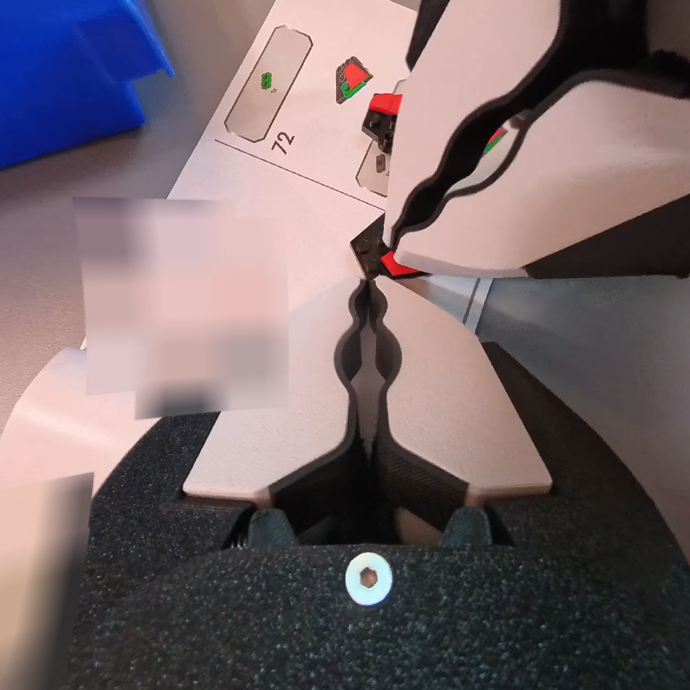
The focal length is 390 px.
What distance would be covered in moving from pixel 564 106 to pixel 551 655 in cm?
8.3

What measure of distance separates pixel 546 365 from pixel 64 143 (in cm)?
19.9

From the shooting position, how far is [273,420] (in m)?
0.079

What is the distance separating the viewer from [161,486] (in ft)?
0.229

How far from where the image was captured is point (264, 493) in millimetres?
67

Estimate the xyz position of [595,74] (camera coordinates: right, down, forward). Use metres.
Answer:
(0.044, -0.047, 0.060)

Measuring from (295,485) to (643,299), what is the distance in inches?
6.28

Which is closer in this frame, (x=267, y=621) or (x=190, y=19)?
(x=267, y=621)

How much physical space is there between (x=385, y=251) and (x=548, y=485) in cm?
10.1

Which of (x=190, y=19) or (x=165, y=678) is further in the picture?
(x=190, y=19)

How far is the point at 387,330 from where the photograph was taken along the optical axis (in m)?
0.101

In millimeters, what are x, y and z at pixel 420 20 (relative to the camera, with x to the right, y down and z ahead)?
(18, -76, 83)

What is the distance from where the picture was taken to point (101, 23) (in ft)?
0.334

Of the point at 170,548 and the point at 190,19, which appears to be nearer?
the point at 170,548

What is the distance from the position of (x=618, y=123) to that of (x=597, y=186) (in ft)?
0.036

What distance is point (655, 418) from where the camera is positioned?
0.146m

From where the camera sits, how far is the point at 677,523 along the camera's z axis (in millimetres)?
143

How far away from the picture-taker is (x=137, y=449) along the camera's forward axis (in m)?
0.076

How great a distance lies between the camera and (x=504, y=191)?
83mm

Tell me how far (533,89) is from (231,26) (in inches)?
5.72

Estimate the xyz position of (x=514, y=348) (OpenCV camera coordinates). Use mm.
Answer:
(66, 1, 148)
